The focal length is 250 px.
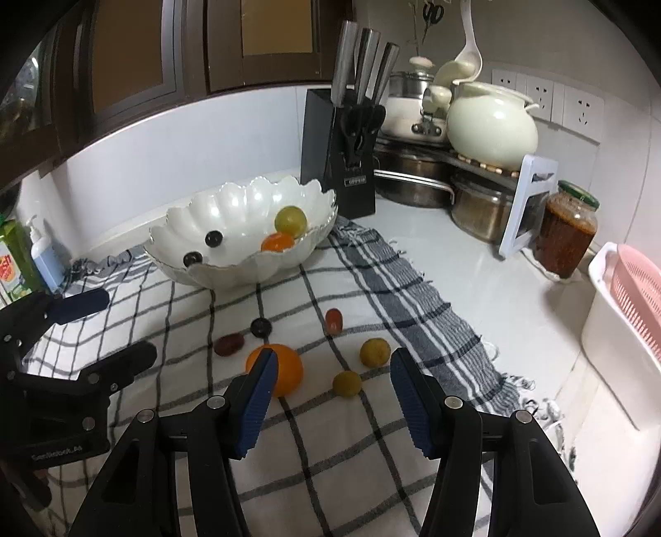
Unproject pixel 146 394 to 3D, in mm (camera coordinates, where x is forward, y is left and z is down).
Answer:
(184, 187, 109)

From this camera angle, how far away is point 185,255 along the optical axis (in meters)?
0.311

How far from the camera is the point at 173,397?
18.6cm

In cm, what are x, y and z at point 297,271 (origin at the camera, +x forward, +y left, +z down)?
(32.4, 4.7, -1.6)

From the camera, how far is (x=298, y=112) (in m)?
0.442

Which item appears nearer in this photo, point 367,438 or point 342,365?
point 367,438

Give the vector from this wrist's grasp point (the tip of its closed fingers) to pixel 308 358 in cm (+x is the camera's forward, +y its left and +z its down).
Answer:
(9.6, 2.5, 3.1)

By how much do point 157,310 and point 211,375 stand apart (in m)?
0.143

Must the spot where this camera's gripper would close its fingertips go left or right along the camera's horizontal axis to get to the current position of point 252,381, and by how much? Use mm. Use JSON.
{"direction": "left", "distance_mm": 33}

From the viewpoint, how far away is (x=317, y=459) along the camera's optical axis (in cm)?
15.3

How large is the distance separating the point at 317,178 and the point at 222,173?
20.6 cm

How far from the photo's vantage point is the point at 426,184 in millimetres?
410

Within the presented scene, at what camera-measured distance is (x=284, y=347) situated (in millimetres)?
199

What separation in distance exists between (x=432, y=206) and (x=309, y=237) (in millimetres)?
326

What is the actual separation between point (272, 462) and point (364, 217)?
39.8 centimetres

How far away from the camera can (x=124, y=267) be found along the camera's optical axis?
14.00 inches

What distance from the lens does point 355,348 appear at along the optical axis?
0.763 ft

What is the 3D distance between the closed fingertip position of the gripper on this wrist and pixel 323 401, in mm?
87

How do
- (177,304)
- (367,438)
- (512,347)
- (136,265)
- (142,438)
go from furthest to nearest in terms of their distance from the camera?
1. (136,265)
2. (177,304)
3. (512,347)
4. (367,438)
5. (142,438)

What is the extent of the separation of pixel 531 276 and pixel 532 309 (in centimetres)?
8.1

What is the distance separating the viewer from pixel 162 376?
0.662ft

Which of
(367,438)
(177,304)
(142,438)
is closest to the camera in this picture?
(142,438)

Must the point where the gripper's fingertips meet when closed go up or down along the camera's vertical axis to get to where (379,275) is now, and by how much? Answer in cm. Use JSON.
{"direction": "up", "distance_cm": 4.7}

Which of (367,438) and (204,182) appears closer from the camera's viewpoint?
(367,438)

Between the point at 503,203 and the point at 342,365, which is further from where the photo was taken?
the point at 503,203

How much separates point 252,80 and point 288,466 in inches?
25.28

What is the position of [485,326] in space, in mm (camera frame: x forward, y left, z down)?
(244, -167, 46)
